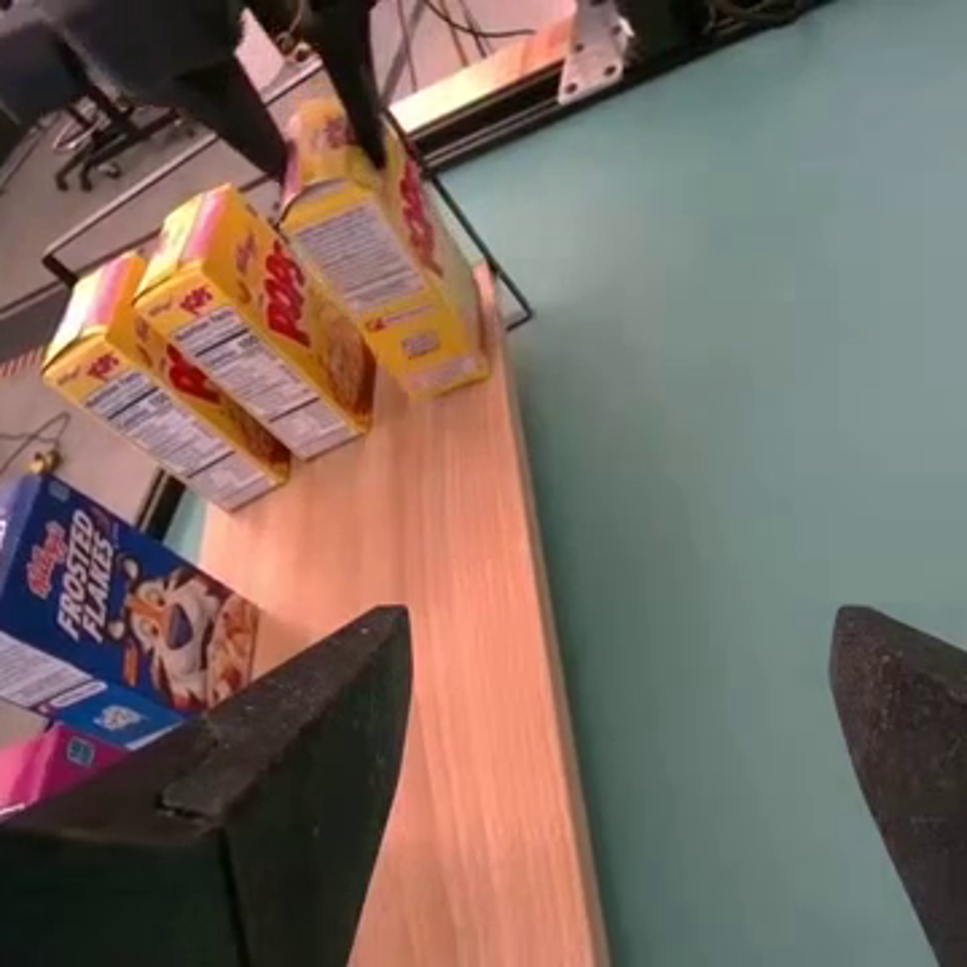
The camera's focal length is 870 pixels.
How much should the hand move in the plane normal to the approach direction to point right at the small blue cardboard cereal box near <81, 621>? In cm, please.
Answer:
It's 18.3cm left and 9.9cm down in the gripper's frame.
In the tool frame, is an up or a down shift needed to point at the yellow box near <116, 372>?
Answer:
In the gripper's frame, pointing straight at the yellow box near <116, 372> requires the gripper to move down.
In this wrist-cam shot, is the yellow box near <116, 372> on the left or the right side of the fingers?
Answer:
The yellow box near <116, 372>? left.
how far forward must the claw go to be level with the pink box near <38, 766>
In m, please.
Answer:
About 0.094m along the axis.
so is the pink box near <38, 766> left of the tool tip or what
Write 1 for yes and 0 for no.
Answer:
1
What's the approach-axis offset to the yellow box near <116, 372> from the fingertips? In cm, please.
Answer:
Approx. 29.5cm.
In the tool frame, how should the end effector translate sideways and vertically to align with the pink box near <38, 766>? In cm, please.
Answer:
The in-plane displacement from the gripper axis to the pink box near <38, 766> amounts to 14.5cm left and 9.1cm down.
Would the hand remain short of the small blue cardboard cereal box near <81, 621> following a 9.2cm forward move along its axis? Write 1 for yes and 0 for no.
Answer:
1
